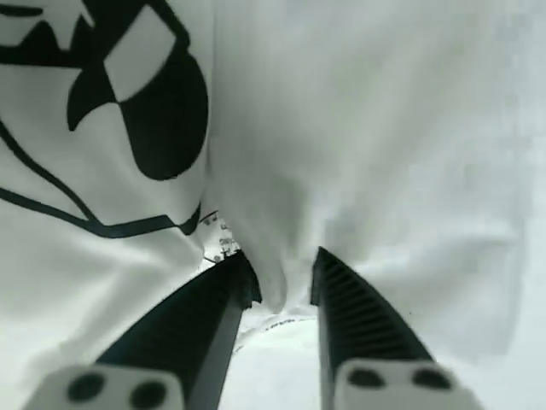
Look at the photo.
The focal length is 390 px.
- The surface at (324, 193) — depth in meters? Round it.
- Approximately 0.15m
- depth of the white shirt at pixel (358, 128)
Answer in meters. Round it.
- Approximately 0.14m
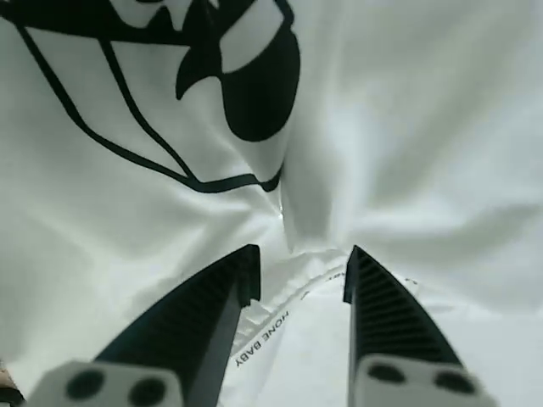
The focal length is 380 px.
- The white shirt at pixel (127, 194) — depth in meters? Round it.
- Approximately 0.16m
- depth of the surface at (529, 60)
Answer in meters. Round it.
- Approximately 0.12m
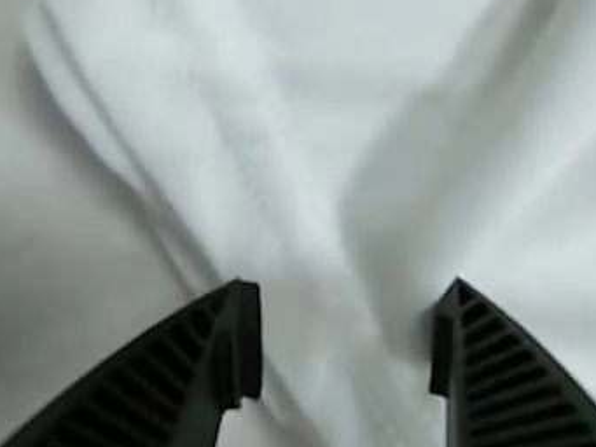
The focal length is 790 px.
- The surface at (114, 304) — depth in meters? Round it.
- Approximately 0.14m
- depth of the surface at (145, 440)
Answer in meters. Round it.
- Approximately 0.09m
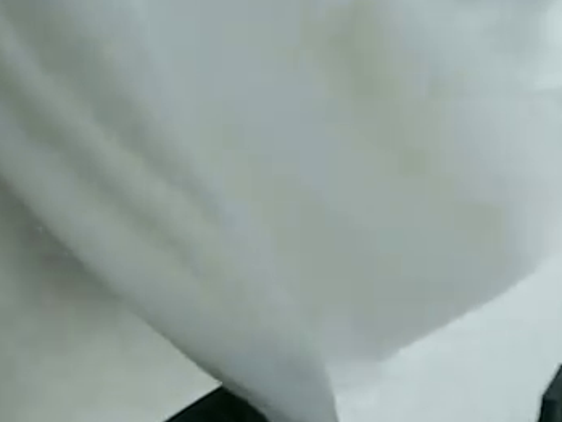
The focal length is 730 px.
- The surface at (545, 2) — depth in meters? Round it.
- Approximately 0.14m
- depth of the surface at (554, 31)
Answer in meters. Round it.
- Approximately 0.14m
